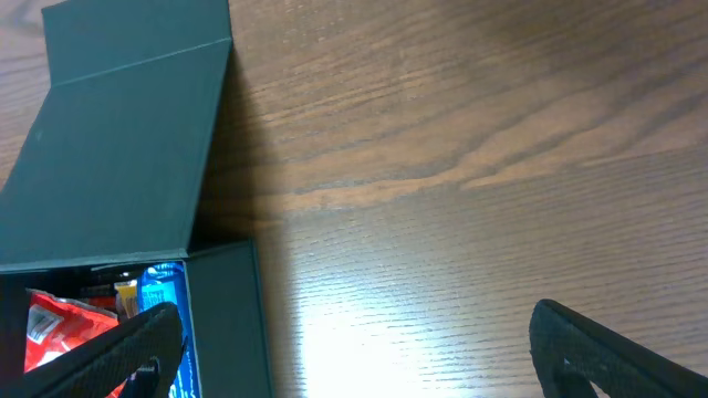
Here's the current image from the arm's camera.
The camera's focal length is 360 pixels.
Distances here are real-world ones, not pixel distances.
| est. distance pixel (209, 119) to pixel (151, 112) | 6.3 cm |
| depth at pixel (151, 112) | 28.5 cm |
| d(pixel (540, 337), pixel (230, 217)) | 25.8 cm |
| pixel (128, 154) camera distance | 27.1 cm |
| measured distance pixel (39, 210) to pixel (579, 111) | 39.8 cm |
